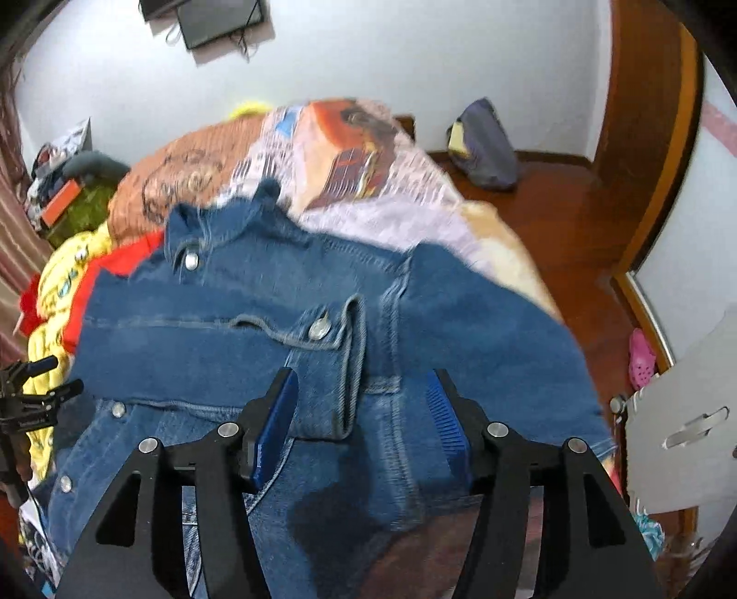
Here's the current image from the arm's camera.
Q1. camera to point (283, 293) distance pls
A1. Around 0.267 meters.

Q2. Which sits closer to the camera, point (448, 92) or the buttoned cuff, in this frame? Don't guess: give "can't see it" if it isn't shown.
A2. The buttoned cuff.

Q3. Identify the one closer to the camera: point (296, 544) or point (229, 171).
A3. Point (296, 544).

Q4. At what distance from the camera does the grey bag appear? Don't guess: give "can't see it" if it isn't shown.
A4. Around 1.113 meters.

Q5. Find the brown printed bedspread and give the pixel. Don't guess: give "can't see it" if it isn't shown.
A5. (193, 179)

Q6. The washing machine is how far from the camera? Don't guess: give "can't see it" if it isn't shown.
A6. can't see it

